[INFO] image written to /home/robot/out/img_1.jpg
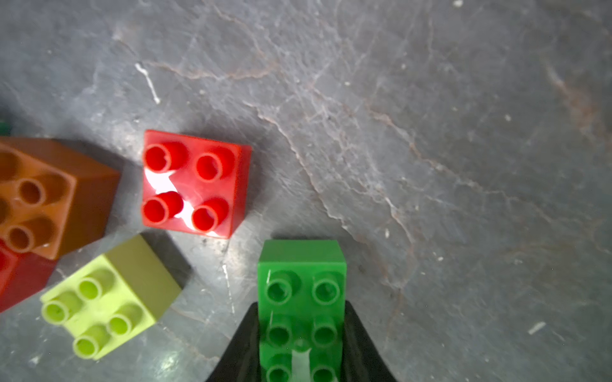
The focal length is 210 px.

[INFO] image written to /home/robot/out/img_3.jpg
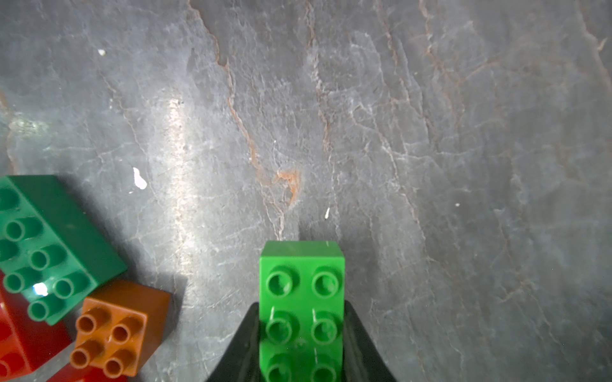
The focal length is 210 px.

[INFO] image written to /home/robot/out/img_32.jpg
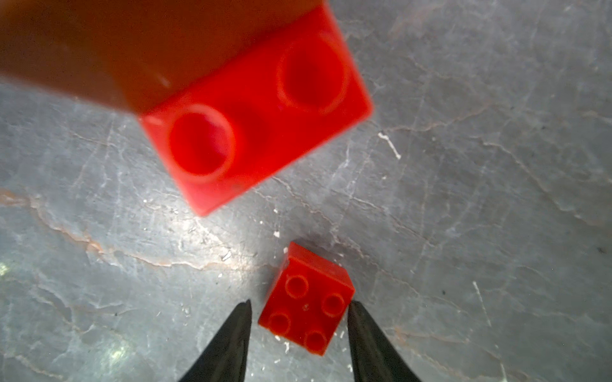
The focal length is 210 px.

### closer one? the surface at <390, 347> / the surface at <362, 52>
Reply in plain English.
The surface at <390, 347> is nearer the lens.

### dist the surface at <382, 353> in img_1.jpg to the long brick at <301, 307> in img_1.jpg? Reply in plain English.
Roughly 62 mm in a straight line.

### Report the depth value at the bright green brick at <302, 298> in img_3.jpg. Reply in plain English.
Somewhere near 78 mm.

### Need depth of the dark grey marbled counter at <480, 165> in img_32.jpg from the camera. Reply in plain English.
About 104 mm from the camera.

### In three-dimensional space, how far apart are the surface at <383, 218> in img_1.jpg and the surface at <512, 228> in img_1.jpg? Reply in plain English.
Roughly 59 mm in a straight line.

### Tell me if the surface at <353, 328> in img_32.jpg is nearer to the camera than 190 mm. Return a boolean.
true

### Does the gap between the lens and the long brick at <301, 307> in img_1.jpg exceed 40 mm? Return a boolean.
true

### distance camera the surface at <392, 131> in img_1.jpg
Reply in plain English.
Roughly 89 mm.

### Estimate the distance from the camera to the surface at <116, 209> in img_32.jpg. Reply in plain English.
Estimated at 108 mm.

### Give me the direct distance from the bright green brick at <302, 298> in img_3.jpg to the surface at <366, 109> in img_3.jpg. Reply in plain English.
About 92 mm apart.

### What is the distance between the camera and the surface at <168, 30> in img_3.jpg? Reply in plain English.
Close to 112 mm.

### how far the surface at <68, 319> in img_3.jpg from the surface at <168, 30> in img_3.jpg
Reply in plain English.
They're about 162 mm apart.

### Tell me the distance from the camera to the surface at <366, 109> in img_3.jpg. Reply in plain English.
Close to 115 mm.

